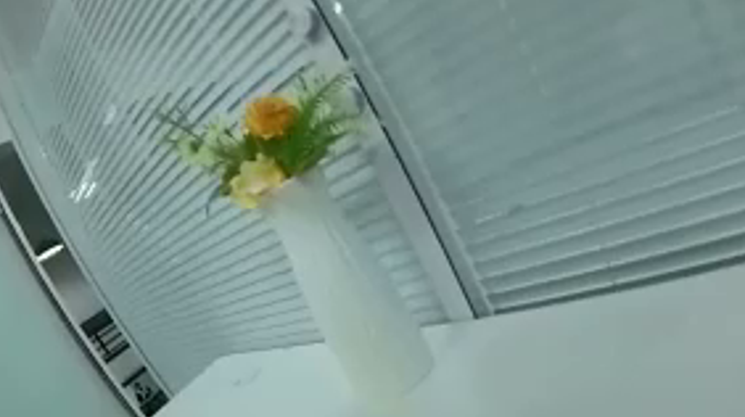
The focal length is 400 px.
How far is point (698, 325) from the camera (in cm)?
25.6
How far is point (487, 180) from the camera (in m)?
0.395
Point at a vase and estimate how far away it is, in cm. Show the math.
Position in the image: (373, 336)
Endpoints: (313, 308), (381, 268)
Span in pixels = √((381 - 313)² + (308 - 268)²) = 79 px
True span ≈ 7.7 cm
Depth = focal length · true span / span in pixels = 400 · 7.7 / 79 = 39.0 cm
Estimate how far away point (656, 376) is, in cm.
24.5
